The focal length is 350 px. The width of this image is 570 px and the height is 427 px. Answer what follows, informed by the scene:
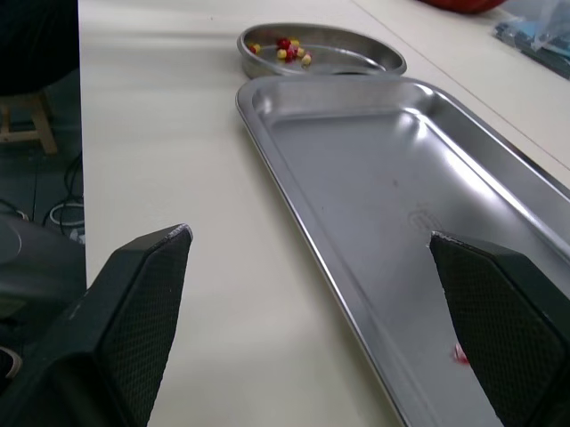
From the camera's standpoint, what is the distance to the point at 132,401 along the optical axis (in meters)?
0.064

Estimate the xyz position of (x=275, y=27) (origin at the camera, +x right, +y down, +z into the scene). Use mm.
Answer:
(-8, -207, 373)

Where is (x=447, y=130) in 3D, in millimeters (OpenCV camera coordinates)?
(150, -79, 313)

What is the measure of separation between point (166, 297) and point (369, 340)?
94 millimetres

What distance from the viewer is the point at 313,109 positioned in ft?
0.973

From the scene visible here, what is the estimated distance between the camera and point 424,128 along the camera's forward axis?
1.035 feet

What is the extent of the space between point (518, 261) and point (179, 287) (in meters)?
0.080

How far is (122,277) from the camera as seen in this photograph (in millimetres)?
67

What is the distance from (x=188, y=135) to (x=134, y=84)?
0.271 ft

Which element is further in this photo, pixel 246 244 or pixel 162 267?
pixel 246 244

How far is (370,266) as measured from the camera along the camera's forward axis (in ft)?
0.633

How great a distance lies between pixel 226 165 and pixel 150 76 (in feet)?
0.438

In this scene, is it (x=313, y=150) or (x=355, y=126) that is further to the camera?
(x=355, y=126)

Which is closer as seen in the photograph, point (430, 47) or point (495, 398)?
point (495, 398)

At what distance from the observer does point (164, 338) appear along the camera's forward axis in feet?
0.258

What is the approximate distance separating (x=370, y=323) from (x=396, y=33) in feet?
1.601

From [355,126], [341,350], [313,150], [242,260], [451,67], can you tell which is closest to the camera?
[341,350]

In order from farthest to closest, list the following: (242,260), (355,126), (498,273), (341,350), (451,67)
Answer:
(451,67), (355,126), (242,260), (341,350), (498,273)

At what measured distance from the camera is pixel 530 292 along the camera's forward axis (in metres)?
0.064

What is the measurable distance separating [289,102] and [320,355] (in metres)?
0.209

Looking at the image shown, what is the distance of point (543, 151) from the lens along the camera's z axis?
0.330m

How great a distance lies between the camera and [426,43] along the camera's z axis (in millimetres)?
492

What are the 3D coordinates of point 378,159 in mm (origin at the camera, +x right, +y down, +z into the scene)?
(74, -44, 268)
